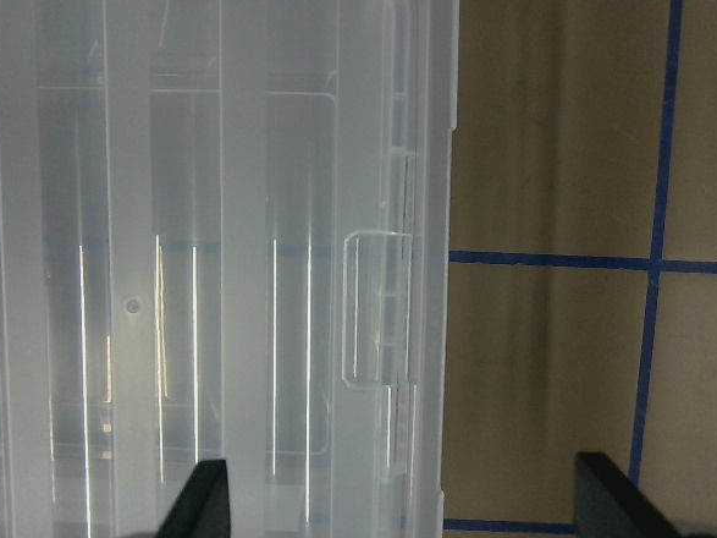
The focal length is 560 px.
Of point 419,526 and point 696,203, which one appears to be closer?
point 419,526

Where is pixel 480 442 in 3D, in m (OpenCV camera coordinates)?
(0.107, 0.152, 0.497)

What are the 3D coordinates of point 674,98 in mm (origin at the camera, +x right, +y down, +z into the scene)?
(262, -141, 463)

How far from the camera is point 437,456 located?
0.309 meters

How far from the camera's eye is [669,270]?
47.9cm

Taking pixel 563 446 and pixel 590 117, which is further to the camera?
pixel 563 446

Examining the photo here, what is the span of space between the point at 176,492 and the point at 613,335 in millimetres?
367

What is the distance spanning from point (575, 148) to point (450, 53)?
0.741ft

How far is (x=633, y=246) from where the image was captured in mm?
477

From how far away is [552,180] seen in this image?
47.2cm

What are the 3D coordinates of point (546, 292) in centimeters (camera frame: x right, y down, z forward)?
(16.1, 2.0, 48.2)

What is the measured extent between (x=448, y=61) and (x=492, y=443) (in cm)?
34.0

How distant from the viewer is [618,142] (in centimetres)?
46.8

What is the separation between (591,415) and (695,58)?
31.2 centimetres

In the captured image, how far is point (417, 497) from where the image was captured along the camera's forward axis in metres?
0.313

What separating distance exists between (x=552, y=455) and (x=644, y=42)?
0.358 meters

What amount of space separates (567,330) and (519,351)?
4.4 cm

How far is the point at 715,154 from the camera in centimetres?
46.7

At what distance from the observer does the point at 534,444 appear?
49.7 centimetres

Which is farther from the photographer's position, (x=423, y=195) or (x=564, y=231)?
(x=564, y=231)

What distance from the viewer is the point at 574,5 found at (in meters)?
0.456
